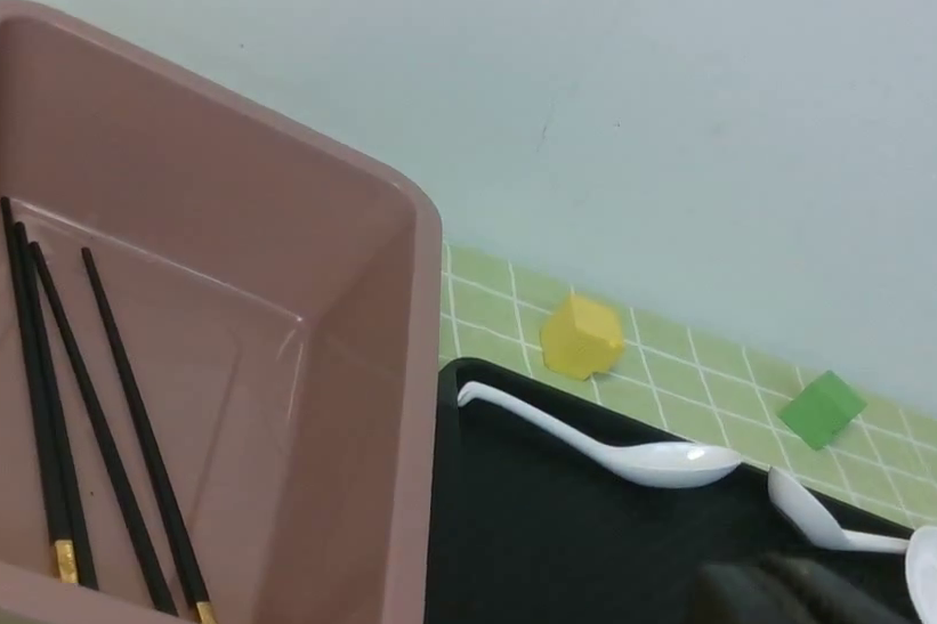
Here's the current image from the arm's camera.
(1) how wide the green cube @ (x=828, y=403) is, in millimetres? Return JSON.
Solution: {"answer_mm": 46}
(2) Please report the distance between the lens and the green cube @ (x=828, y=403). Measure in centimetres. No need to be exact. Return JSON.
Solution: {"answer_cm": 69}
